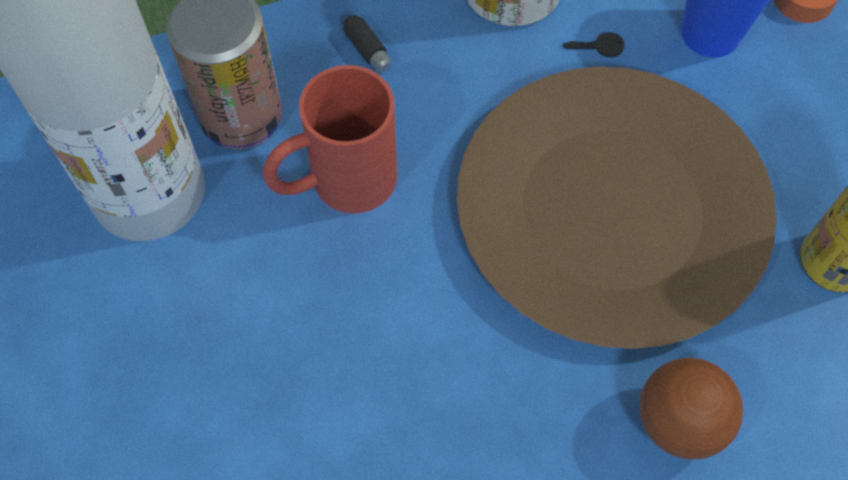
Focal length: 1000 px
depth to the key at (601, 44):
83.0 centimetres
depth to the mug at (344, 118):
75.8 centimetres
depth to the surface at (248, 69):
70.3 centimetres
depth to the surface at (328, 33):
83.8 centimetres
depth to the ball at (691, 408):
63.3 centimetres
depth to the can at (226, 69):
69.1 centimetres
